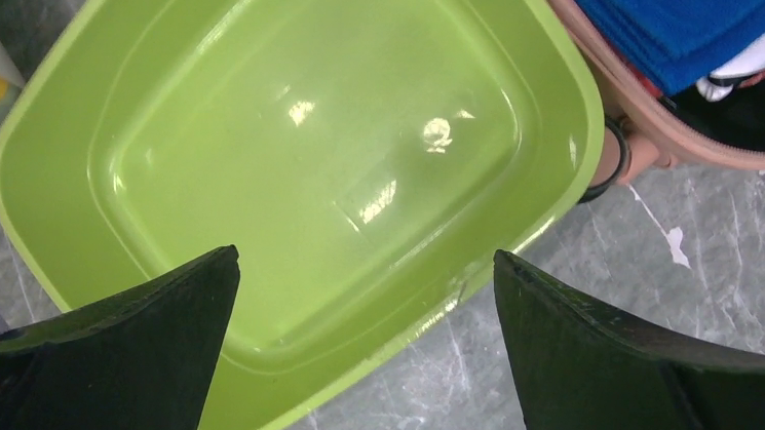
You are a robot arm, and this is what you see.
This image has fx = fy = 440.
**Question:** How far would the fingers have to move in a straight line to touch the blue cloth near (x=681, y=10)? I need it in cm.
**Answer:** 20.0cm

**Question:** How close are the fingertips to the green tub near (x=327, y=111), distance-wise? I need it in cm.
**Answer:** 20.5cm

